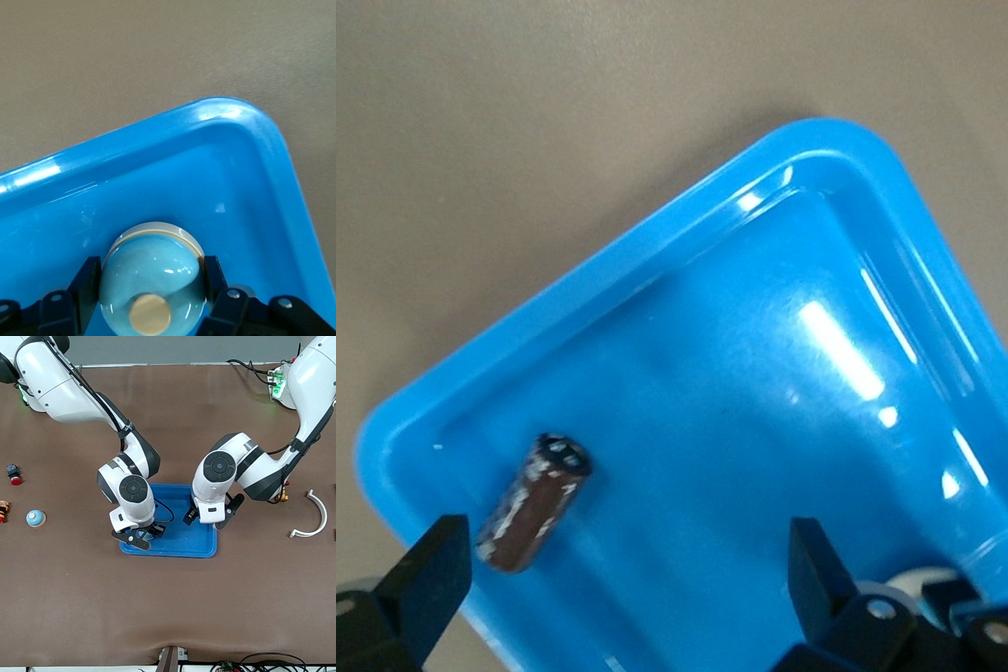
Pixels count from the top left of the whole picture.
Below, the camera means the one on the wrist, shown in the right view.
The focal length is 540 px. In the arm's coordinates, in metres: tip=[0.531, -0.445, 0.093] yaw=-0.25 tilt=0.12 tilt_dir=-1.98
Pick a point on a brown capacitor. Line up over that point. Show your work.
Brown capacitor: at (535, 502)
Going straight down, the gripper lands at: (645, 430)
Error right in the image ≈ -0.047 m
Error up in the image ≈ -0.021 m
Image right, in the arm's axes = (cos(yaw), sin(yaw)) = (cos(-0.25), sin(-0.25)) = (0.969, -0.247)
Image up, in the arm's axes = (-sin(yaw), cos(yaw)) = (0.247, 0.969)
Move = error right × image right + error up × image up = -0.047 × (0.969, -0.247) + (-0.021) × (0.247, 0.969) = (-0.051, -0.009) m
Target = tip + move = (0.531, -0.445) + (-0.051, -0.009) = (0.480, -0.454) m
Length of the move = √((-0.051)² + (-0.009)²) = 0.052 m
Lined up before moving (within 0.02 m)? 0.052 ≥ 0.02, so no
